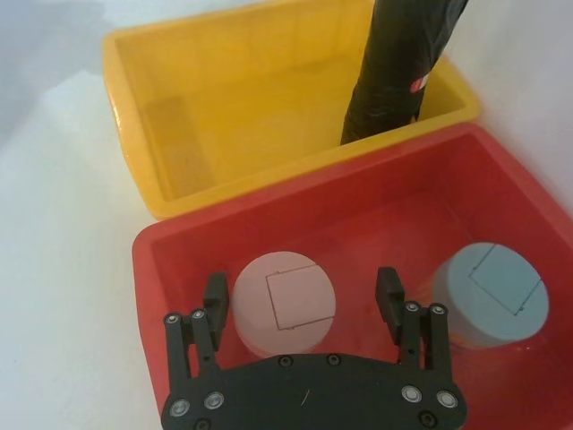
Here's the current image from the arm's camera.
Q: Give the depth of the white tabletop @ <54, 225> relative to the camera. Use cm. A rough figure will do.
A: 27 centimeters from the camera.
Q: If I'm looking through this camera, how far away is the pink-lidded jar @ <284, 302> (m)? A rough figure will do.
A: The pink-lidded jar @ <284, 302> sits about 0.16 meters away.
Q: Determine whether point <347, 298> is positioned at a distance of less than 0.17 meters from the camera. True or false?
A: false
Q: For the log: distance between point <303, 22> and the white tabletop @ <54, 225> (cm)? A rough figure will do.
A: I get 27 centimeters.
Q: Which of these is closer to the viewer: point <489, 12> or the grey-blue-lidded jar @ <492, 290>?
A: The grey-blue-lidded jar @ <492, 290> is in front.
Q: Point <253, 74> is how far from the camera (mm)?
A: Maybe 341 millimeters.
